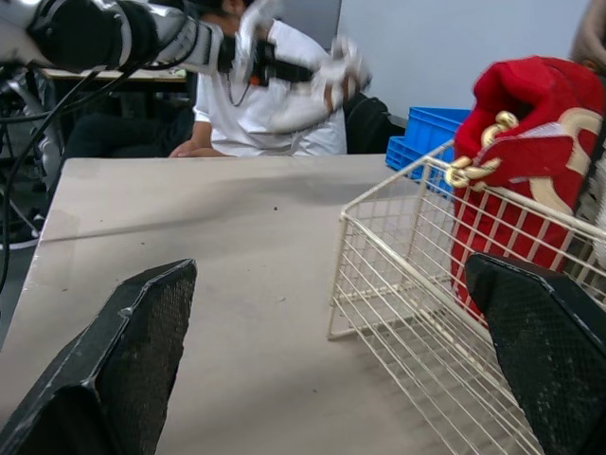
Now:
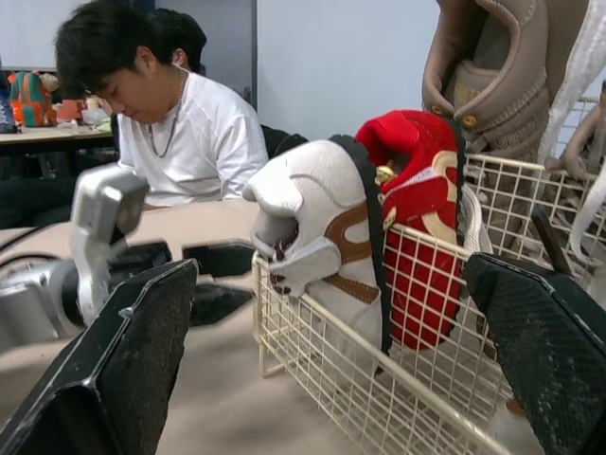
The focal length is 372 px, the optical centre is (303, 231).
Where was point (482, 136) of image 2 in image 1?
out of view
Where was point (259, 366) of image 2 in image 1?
[326, 328]
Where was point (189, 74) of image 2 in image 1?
[275, 22]
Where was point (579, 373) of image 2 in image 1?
on the gripper
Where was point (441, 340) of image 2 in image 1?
hidden
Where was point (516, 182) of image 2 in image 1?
out of view
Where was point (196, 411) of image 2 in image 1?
[260, 361]
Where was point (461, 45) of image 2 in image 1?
out of view
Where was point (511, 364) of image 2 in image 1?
on the gripper
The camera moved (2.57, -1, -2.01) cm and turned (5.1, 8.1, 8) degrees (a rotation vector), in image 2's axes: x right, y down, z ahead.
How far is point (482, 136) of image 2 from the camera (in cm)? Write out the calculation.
Match in image 1: out of view, so can't triangulate
Depth ≈ 24.4 cm
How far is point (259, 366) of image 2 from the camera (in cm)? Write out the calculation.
Match in image 1: (326, 328)
Lens distortion: small
With the camera's turn undone = (326, 328) rotated by (-5.1, -8.1, -8) degrees = (289, 363)
Parallax in x = 289 − 259 = 30 px
Pixels from centre = 289 − 303 = -14 px
Depth = (focal length × move right − pixels from centre × move ahead) / parallax = (372 × 2.57 − (-14) × (-2.01)) / 30 = (956.04 − 28.14) / 30 = 927.9 / 30 = 30.9 cm
